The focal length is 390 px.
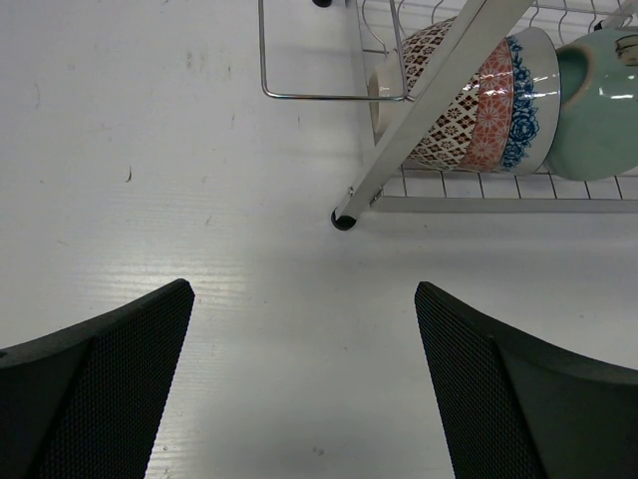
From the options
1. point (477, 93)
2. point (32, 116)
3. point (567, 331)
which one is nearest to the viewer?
point (477, 93)

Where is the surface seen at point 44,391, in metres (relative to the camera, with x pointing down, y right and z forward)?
(0.027, -0.050, 0.071)

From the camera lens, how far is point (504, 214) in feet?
1.317

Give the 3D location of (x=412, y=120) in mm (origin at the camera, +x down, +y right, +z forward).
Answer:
(-64, 50, 204)

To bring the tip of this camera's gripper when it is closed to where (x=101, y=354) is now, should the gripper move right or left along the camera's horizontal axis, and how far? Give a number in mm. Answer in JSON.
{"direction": "left", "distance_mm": 44}

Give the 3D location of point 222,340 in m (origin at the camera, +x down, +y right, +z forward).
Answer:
(0.081, -0.078, 0.320)

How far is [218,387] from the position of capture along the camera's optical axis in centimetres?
31.0

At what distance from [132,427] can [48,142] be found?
326 millimetres

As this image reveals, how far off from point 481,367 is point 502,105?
0.234 meters

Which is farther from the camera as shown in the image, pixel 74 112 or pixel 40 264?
pixel 74 112

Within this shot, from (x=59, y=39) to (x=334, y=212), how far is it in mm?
305

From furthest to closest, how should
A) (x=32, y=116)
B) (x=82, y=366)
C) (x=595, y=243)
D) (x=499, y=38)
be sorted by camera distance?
(x=595, y=243)
(x=32, y=116)
(x=499, y=38)
(x=82, y=366)

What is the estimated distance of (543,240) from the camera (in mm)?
402

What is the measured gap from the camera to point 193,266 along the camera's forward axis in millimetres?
331

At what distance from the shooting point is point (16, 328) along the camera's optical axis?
0.294 metres

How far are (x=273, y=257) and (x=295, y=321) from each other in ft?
0.193

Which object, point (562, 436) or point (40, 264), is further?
point (40, 264)

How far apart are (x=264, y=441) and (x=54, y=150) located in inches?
11.91

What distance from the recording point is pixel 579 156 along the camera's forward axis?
11.50 inches

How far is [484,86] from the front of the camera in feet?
0.852

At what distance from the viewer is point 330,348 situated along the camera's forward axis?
1.095 ft

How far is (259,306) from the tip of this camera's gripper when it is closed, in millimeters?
192

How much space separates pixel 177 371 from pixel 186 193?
5.95 inches

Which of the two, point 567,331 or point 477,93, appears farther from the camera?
point 567,331

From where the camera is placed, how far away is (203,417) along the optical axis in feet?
0.991

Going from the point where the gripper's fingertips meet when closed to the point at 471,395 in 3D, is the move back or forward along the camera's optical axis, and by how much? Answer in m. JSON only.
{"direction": "back", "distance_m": 0.054}

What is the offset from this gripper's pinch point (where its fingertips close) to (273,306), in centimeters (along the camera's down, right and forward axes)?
(3.8, -3.2, 18.5)
